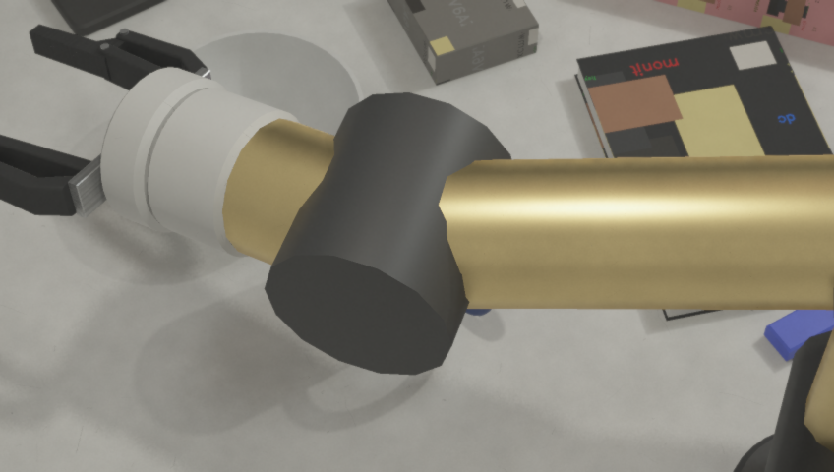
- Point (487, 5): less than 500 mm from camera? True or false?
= False.
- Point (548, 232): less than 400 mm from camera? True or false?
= False.
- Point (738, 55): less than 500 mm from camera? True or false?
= False.
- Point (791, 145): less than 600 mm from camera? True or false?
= False.
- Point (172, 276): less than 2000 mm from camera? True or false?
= True.
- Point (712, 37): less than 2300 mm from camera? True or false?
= True.
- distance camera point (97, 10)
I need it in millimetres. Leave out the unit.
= 1129
